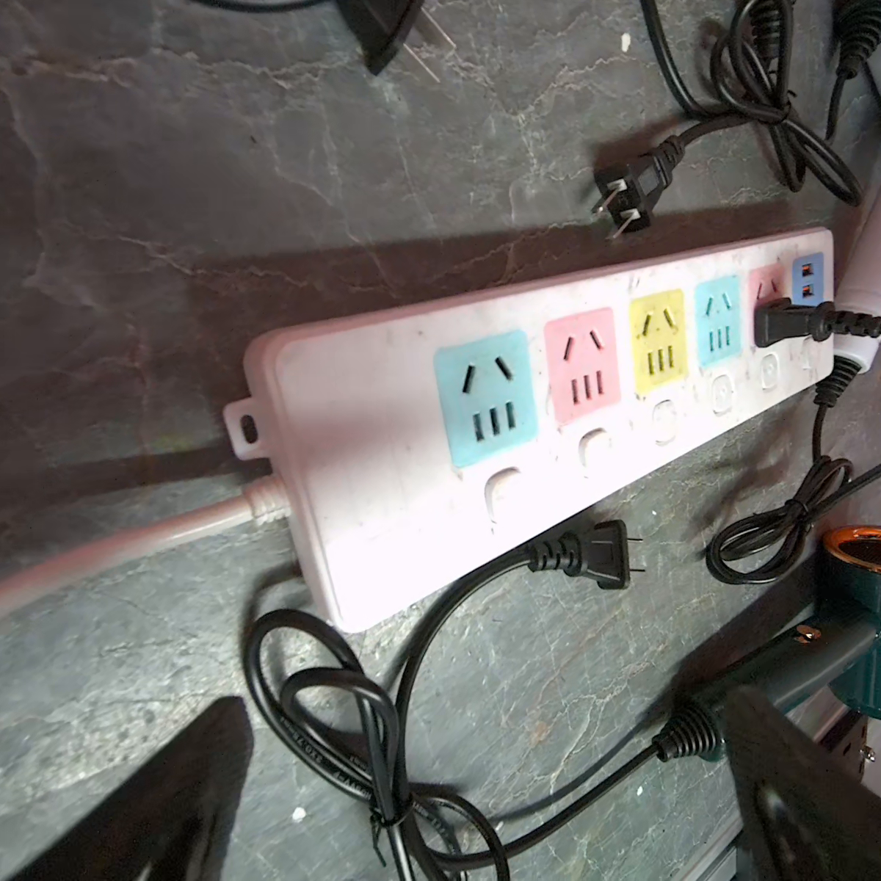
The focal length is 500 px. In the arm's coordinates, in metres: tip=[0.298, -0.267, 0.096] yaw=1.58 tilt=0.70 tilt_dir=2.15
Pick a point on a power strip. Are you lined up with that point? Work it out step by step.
Power strip: pixel (444, 423)
Where the gripper would land, going straight down: (376, 612)
Offset right in the picture ≈ 0.022 m
Offset up in the picture ≈ 0.048 m
Picture right, in the arm's axes = (cos(yaw), sin(yaw)) = (cos(1.58), sin(1.58)) = (-0.009, 1.000)
Picture up, in the arm's axes = (-sin(yaw), cos(yaw)) = (-1.000, -0.009)
Move = offset right × picture right + offset up × picture up = 0.022 × (-0.009, 1.000) + 0.048 × (-1.000, -0.009) = (-0.048, 0.022) m
New position = tip + move = (0.298, -0.267) + (-0.048, 0.022) = (0.250, -0.245) m
Distance to move = √((-0.048)² + 0.022²) = 0.053 m
Lined up (within 0.02 m)? 0.053 ≥ 0.02, so no
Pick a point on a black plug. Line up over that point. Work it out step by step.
Black plug: pixel (635, 181)
Where the gripper would land, going straight down: (376, 612)
Offset right in the picture ≈ 0.116 m
Offset up in the picture ≈ 0.132 m
Picture right, in the arm's axes = (cos(yaw), sin(yaw)) = (cos(1.58), sin(1.58)) = (-0.009, 1.000)
Picture up, in the arm's axes = (-sin(yaw), cos(yaw)) = (-1.000, -0.009)
Move = offset right × picture right + offset up × picture up = 0.116 × (-0.009, 1.000) + 0.132 × (-1.000, -0.009) = (-0.133, 0.115) m
New position = tip + move = (0.298, -0.267) + (-0.133, 0.115) = (0.165, -0.152) m
Distance to move = √((-0.133)² + 0.115²) = 0.176 m
Lined up before the move (within 0.02 m)? 0.176 ≥ 0.02, so no
